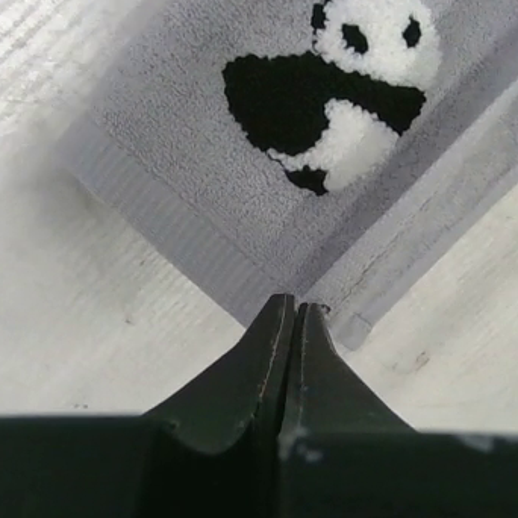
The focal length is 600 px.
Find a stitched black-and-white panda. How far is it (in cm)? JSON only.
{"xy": [329, 109], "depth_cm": 19.2}
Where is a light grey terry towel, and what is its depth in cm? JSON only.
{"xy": [373, 53], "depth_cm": 19.0}
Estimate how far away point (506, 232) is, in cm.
24.0
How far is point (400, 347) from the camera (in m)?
0.25
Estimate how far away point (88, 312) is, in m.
0.20
